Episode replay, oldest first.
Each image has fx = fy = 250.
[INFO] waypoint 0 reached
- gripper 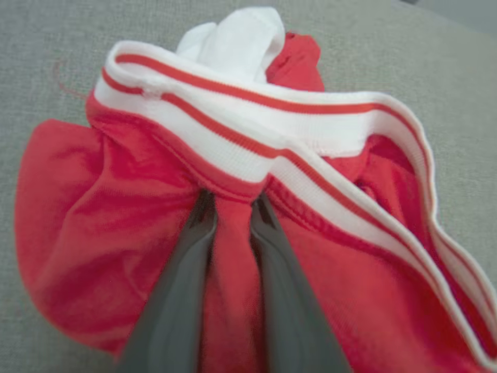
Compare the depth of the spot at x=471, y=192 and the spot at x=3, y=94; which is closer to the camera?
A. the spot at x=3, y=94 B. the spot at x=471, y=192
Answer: A. the spot at x=3, y=94
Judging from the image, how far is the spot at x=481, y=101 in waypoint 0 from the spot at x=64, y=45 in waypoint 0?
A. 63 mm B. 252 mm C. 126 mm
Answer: B. 252 mm
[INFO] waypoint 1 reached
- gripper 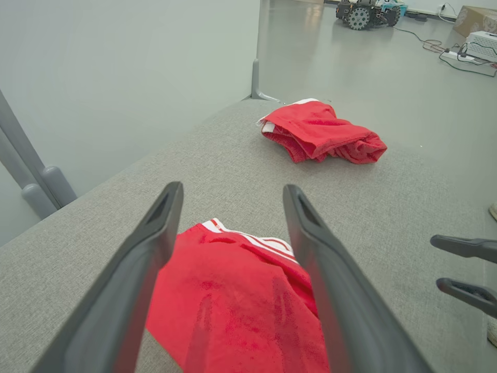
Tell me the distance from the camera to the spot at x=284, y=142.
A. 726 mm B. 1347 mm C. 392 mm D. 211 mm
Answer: C. 392 mm
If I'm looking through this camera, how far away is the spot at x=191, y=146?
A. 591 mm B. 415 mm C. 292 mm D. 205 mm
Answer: B. 415 mm
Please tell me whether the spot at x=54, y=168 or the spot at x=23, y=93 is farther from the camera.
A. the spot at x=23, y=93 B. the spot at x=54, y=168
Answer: B. the spot at x=54, y=168
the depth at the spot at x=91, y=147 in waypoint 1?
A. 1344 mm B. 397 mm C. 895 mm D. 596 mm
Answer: D. 596 mm
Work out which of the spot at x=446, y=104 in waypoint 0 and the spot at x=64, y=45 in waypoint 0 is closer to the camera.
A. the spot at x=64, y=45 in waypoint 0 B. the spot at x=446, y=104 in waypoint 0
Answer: A. the spot at x=64, y=45 in waypoint 0
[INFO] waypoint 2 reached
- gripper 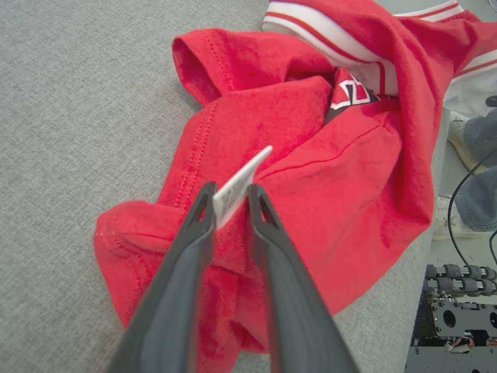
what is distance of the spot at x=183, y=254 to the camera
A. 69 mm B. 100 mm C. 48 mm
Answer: A. 69 mm
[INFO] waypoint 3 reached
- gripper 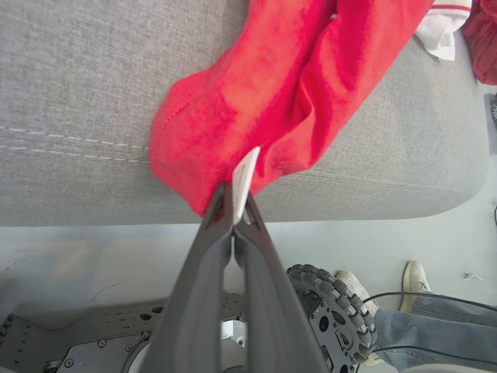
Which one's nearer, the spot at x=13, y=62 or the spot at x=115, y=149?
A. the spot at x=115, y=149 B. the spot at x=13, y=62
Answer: B. the spot at x=13, y=62
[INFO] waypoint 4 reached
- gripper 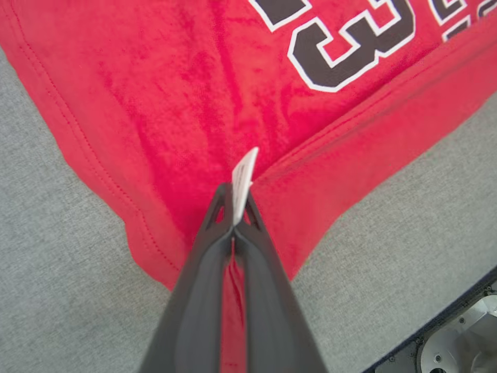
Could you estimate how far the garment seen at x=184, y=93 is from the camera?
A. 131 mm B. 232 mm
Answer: A. 131 mm
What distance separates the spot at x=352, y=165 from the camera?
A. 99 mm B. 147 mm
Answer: B. 147 mm
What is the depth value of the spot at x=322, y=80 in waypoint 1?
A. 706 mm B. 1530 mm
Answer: B. 1530 mm
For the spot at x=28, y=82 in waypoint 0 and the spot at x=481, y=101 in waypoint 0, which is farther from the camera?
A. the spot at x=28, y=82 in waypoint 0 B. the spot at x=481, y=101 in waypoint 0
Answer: B. the spot at x=481, y=101 in waypoint 0
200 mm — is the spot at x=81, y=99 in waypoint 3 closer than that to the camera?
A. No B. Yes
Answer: B. Yes
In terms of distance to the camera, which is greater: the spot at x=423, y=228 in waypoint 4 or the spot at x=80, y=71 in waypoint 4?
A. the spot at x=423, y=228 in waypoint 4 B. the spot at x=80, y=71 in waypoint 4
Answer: A. the spot at x=423, y=228 in waypoint 4
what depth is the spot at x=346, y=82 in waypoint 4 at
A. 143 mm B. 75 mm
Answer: A. 143 mm
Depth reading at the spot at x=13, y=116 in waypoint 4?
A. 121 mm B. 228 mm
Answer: A. 121 mm
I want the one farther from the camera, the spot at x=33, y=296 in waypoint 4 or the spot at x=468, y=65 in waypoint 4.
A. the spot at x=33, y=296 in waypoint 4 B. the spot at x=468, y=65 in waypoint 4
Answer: B. the spot at x=468, y=65 in waypoint 4
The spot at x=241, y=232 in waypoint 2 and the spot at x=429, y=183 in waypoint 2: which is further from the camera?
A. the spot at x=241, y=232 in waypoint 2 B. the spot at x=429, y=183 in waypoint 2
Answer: B. the spot at x=429, y=183 in waypoint 2
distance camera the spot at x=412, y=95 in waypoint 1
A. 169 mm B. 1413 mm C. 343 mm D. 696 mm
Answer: B. 1413 mm
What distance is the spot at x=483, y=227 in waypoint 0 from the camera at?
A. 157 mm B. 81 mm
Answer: A. 157 mm
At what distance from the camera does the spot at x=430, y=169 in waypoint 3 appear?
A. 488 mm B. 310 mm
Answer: B. 310 mm
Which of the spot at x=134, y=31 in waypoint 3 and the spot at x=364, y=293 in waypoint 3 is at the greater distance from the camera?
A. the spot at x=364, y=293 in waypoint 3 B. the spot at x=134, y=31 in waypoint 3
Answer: A. the spot at x=364, y=293 in waypoint 3
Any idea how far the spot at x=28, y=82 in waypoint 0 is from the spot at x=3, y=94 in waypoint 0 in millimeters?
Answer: 11 mm.
